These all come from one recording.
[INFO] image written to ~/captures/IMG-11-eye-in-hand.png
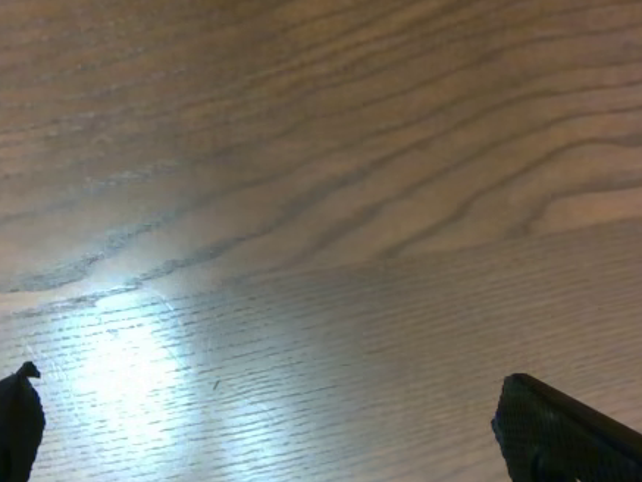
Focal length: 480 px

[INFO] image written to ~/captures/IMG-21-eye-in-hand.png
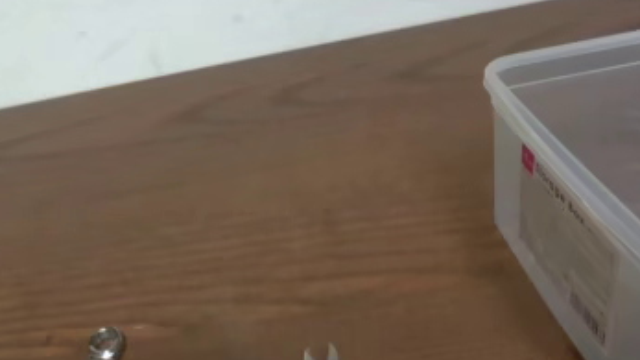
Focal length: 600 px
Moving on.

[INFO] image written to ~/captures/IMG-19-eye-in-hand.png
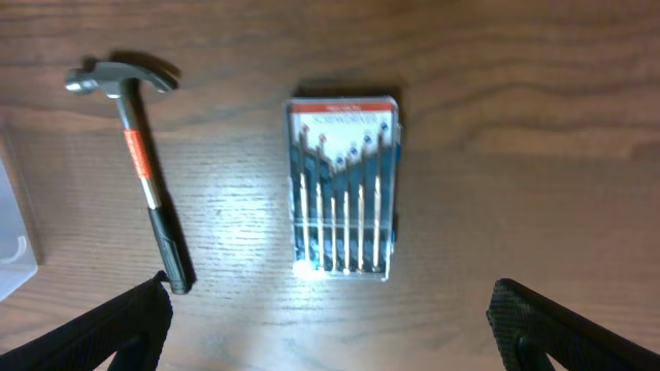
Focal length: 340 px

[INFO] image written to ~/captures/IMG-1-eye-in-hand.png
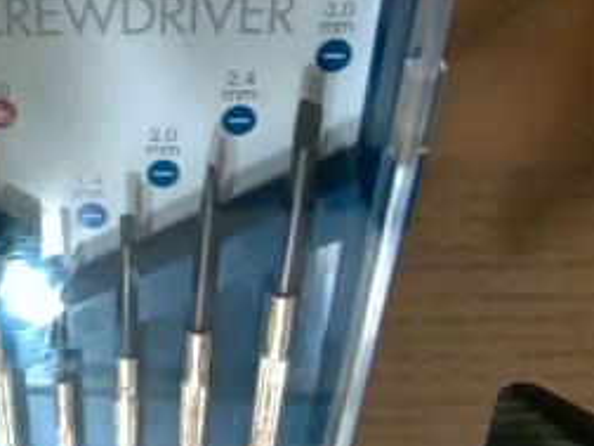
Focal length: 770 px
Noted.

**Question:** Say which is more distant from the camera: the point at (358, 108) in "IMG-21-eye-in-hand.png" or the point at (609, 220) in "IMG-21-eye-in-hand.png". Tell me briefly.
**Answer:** Farther: the point at (358, 108) in "IMG-21-eye-in-hand.png"

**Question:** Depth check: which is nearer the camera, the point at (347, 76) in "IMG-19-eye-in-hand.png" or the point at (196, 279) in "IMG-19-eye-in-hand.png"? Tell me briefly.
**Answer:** It looks like the point at (347, 76) in "IMG-19-eye-in-hand.png" is nearer.

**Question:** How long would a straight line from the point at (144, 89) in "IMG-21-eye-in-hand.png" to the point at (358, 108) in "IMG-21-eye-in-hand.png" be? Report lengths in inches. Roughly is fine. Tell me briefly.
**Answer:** It's about 9 in.

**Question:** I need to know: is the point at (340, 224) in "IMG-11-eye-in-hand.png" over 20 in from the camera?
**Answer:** nope

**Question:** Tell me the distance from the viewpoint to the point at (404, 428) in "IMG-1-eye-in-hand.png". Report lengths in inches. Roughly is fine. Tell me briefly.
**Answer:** That's 5 in.

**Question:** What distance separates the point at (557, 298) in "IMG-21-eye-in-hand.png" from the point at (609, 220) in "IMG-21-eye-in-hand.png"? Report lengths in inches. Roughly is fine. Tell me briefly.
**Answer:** That's roughly 4 in.

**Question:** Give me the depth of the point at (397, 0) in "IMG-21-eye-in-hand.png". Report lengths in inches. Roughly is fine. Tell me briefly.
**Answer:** 24 in or so.

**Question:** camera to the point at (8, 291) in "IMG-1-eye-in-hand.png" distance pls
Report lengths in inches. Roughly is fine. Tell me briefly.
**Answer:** The depth is 4 in.

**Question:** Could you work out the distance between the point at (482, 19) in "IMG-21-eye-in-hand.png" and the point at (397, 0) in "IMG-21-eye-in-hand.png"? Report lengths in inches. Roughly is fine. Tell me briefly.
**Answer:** roughly 3 in

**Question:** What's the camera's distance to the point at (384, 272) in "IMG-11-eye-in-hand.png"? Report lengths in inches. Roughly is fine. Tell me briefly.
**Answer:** About 10 in.

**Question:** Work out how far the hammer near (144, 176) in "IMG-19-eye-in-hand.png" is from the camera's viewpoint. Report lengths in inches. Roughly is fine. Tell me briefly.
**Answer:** Somewhere near 9 in.

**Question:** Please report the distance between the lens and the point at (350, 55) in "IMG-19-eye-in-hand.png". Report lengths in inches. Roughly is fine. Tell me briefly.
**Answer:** Close to 8 in.

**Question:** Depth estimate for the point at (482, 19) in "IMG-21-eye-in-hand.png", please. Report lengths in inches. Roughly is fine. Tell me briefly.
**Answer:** I'd estimate 25 in.

